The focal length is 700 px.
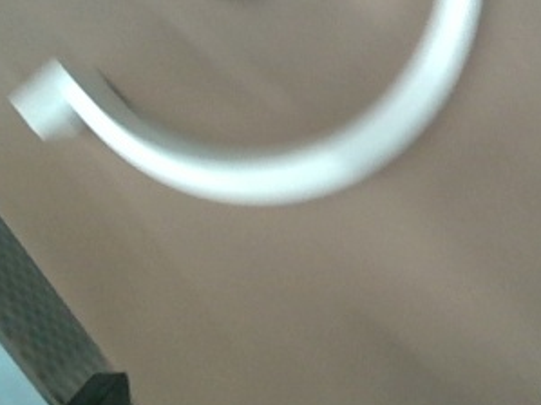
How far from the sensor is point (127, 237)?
11.76 inches

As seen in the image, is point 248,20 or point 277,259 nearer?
point 248,20

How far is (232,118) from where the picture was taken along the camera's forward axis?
269mm

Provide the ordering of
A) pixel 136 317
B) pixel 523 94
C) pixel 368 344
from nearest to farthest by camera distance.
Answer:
pixel 523 94
pixel 368 344
pixel 136 317

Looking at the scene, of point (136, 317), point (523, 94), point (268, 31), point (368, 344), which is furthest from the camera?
point (136, 317)

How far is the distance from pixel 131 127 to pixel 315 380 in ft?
0.410

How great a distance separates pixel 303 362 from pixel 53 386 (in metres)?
0.097

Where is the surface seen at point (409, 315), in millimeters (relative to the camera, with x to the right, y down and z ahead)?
(54, 44, 272)

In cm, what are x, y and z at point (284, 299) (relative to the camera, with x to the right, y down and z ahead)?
(0.7, 3.8, 28.6)

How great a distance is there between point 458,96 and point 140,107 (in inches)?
4.82

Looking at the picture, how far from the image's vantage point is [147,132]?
0.275 meters

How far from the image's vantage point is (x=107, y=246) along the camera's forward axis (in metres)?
0.303

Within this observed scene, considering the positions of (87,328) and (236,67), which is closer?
(236,67)

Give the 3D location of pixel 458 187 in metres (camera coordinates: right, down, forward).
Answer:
(0.069, -0.006, 0.251)

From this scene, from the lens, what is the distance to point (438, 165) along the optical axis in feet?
0.823

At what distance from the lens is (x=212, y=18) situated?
26.0cm

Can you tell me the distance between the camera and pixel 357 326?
28.0 cm

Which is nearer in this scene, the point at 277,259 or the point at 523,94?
the point at 523,94

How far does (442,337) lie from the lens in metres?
0.271

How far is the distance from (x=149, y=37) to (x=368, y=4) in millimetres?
84

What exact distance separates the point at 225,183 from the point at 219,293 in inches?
2.20

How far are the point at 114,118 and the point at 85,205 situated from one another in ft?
0.166

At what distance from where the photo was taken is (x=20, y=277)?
12.15 inches
